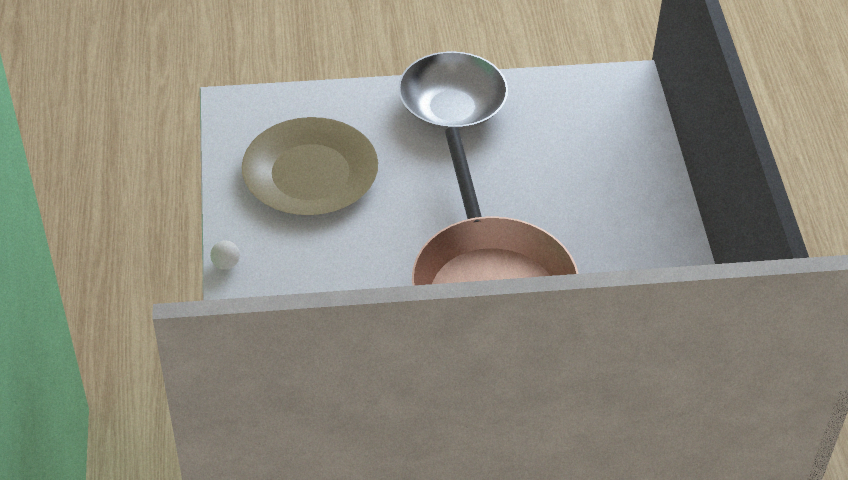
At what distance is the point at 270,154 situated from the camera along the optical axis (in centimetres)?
244.3

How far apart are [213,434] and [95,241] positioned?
1.830m

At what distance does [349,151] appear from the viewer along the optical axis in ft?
8.039

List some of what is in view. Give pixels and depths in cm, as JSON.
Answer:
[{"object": "ball", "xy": [225, 255], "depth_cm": 226.6}]

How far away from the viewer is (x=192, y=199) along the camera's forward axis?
358.6 centimetres

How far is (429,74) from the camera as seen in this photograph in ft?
8.383

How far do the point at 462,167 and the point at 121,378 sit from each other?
46.96 inches

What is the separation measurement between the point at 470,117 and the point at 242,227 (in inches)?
16.58

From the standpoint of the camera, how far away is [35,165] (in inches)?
143.70

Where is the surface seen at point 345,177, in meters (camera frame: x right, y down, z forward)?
(-0.121, -0.097, 2.419)

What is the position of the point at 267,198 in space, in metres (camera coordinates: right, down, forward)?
(-0.237, -0.063, 2.371)

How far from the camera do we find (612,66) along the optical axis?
2603 millimetres

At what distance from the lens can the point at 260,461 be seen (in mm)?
1799

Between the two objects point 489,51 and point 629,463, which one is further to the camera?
point 489,51

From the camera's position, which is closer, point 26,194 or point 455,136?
point 455,136

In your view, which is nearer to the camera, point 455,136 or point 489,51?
point 455,136

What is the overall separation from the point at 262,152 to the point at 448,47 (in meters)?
1.576

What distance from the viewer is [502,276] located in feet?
7.519
